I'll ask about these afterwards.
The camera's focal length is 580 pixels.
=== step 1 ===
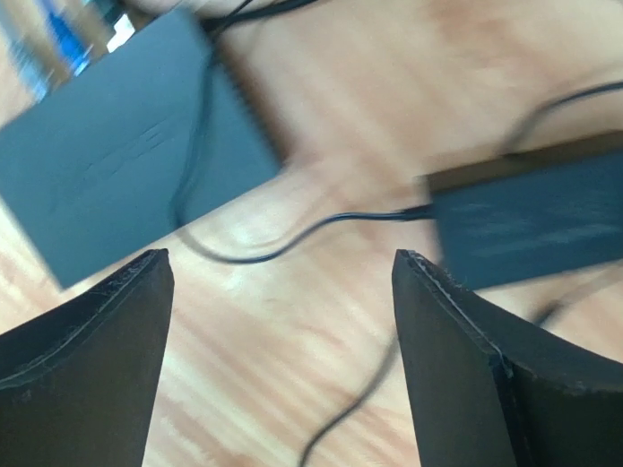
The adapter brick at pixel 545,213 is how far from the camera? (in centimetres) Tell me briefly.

Roughly 28.2 cm.

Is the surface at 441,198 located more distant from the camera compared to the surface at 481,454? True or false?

True

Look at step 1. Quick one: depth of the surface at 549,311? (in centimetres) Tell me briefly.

Around 34.0 cm.

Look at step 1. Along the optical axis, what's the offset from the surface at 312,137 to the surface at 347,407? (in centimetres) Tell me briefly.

5.4 cm behind.

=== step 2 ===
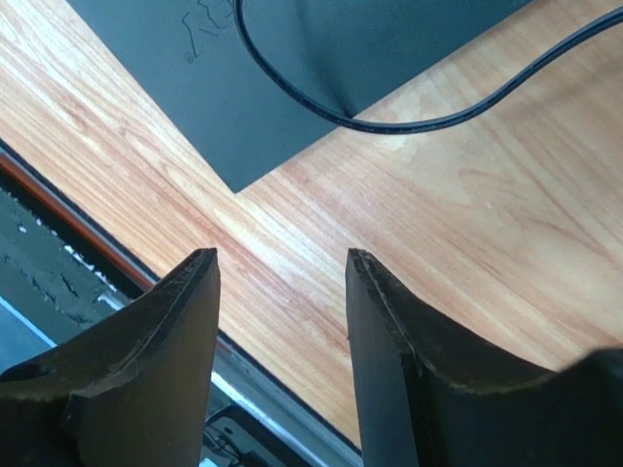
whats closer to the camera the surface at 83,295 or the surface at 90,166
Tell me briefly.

Closer: the surface at 90,166

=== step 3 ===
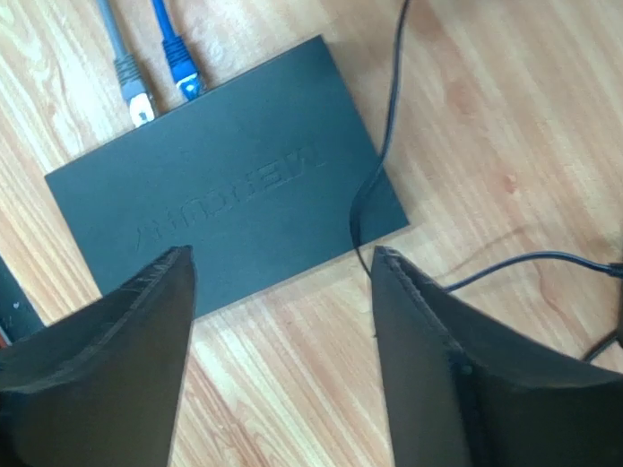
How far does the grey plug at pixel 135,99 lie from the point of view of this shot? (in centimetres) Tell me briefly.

28.7 cm or so.

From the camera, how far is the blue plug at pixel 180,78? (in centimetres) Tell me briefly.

28.0 cm from the camera.

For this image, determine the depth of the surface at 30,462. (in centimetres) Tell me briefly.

Approximately 5.6 cm.

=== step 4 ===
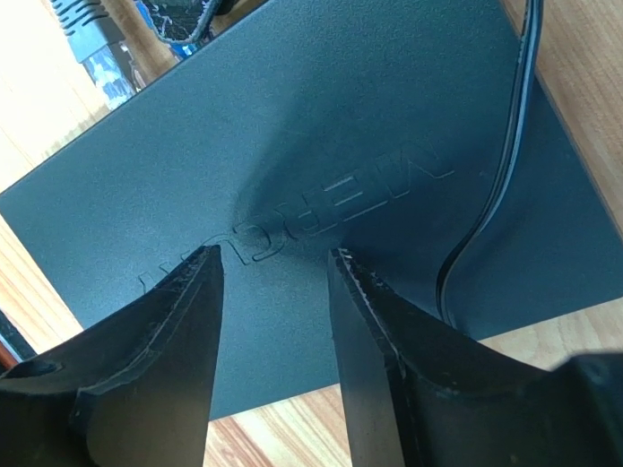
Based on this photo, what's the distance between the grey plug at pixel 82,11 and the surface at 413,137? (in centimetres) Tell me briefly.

That's roughly 10.2 cm.

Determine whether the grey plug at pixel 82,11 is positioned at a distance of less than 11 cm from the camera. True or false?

False

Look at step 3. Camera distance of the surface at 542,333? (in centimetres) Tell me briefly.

It's about 30.7 cm away.

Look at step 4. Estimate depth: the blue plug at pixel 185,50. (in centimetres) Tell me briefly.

Looks like 15.0 cm.

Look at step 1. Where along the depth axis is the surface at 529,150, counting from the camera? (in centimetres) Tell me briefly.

It's 31.2 cm away.

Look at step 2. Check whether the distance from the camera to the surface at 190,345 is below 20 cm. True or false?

True

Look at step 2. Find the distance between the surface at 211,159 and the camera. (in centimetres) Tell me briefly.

Looks like 23.8 cm.

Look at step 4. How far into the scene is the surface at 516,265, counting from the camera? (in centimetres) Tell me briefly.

Somewhere near 14.3 cm.

